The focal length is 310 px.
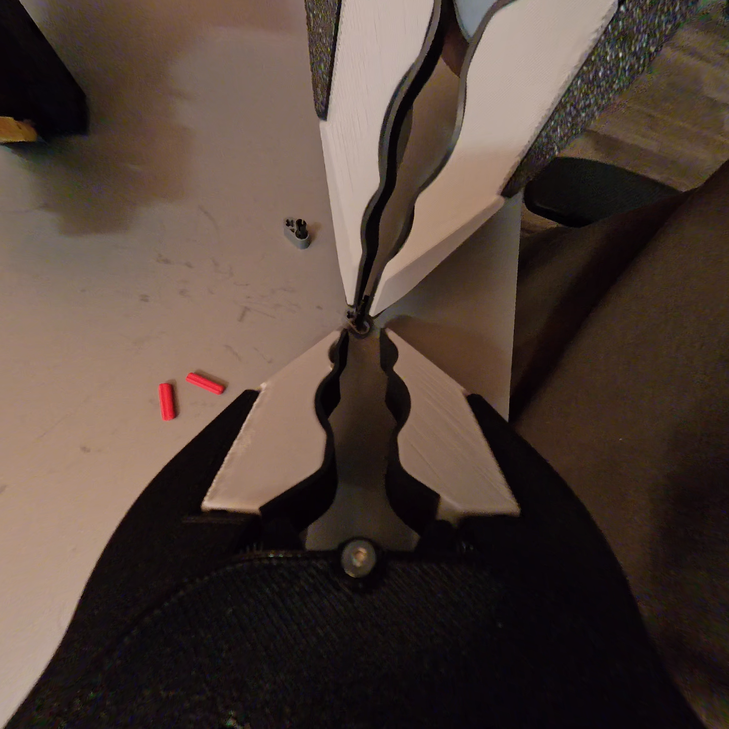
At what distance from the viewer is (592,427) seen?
147 millimetres

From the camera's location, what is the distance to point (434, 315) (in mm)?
168

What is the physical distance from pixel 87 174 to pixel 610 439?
0.283m

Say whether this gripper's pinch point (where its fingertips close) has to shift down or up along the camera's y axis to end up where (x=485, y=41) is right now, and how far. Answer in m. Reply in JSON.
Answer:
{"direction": "up", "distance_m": 0.065}

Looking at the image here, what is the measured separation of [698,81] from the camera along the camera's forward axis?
5.156ft

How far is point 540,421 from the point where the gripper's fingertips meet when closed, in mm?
102

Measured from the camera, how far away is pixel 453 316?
17.0cm

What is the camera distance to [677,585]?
11.5cm

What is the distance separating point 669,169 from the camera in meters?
1.376

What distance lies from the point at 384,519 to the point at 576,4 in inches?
6.70

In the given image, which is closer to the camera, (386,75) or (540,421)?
(386,75)

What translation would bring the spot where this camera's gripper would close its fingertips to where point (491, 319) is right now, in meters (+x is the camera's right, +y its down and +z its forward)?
(0.072, -0.011, 0.021)

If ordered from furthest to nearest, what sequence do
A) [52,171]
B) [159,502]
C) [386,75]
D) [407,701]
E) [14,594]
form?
1. [52,171]
2. [14,594]
3. [386,75]
4. [159,502]
5. [407,701]

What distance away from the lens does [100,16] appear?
175 mm

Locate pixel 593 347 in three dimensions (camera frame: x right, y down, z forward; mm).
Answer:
(116, -9, 155)

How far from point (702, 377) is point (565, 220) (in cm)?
26.8

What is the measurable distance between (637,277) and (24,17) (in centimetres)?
29.2

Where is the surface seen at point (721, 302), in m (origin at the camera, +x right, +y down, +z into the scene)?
(0.147, -0.026, 0.126)

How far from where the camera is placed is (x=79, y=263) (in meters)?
0.142

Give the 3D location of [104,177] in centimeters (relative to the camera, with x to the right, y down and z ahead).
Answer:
(-13.0, -9.4, 15.3)

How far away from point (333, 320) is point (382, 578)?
123 mm

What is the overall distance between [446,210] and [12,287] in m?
0.185

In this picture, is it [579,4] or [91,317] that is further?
[91,317]

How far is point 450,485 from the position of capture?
0.224ft

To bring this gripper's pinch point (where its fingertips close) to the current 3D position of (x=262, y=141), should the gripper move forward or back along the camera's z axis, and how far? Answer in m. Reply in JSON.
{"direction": "forward", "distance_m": 0.022}

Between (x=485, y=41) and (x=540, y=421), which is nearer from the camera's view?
(x=485, y=41)

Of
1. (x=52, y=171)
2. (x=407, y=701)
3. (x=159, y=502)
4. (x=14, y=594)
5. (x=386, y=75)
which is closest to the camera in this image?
(x=407, y=701)
